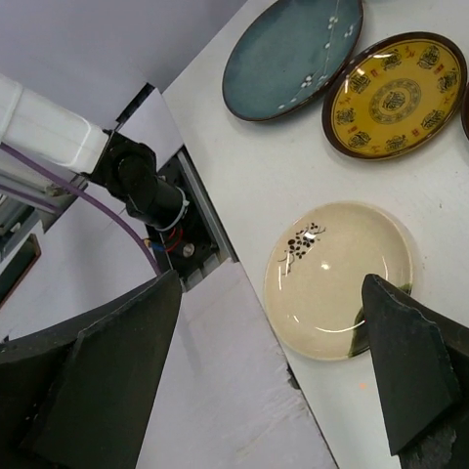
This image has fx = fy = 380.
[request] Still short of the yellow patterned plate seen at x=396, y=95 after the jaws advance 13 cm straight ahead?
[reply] yes
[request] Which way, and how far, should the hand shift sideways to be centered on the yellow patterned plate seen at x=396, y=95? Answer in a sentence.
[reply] Relative to the jaws, the side-to-side position of the yellow patterned plate seen at x=396, y=95 is 12 cm to the right.
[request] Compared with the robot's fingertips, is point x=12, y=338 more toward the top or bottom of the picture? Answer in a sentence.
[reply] Point x=12, y=338 is closer to the bottom edge than the robot's fingertips.
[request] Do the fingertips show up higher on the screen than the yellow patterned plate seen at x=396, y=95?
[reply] No.
